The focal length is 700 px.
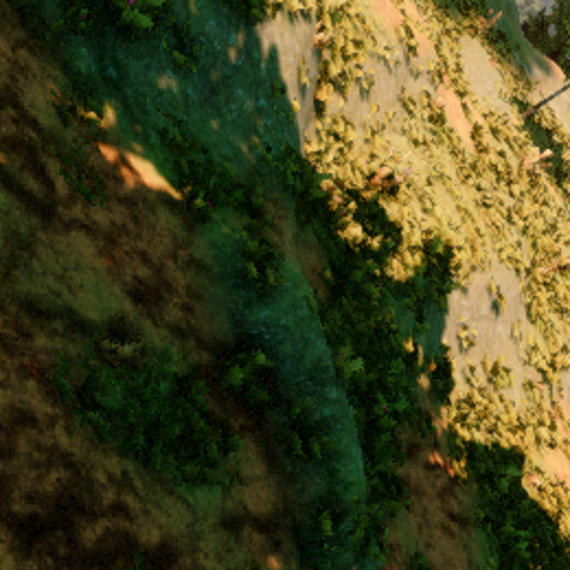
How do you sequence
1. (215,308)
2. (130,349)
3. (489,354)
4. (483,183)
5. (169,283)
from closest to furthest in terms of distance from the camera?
(130,349) < (169,283) < (215,308) < (489,354) < (483,183)

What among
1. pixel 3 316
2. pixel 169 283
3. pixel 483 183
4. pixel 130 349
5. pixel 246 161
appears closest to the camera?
pixel 3 316

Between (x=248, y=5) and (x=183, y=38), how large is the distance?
1.39 metres

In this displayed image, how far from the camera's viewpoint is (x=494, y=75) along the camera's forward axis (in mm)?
25739

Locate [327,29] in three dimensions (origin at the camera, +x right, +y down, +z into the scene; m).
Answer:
(0.59, -4.30, 13.28)

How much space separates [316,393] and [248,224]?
2418 millimetres

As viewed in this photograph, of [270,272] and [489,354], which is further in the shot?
[489,354]

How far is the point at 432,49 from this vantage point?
20387mm

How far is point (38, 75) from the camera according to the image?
740 cm

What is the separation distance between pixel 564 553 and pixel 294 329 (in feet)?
28.6

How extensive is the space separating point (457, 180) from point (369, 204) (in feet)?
13.4

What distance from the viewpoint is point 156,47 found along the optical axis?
912 cm

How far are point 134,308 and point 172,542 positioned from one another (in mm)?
2381

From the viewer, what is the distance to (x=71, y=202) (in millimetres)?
6843

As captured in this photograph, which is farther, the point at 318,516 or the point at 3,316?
the point at 318,516

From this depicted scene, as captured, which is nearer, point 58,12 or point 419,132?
point 58,12

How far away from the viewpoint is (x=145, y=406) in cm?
642

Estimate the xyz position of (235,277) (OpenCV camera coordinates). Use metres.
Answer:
(-0.67, -0.06, 9.01)

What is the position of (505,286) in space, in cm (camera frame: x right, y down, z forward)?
(465, 17, 1661)

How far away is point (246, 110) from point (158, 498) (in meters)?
6.17

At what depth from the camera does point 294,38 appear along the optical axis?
11381mm

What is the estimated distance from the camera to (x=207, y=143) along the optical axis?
9.82m

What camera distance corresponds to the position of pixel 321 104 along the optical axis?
1323cm
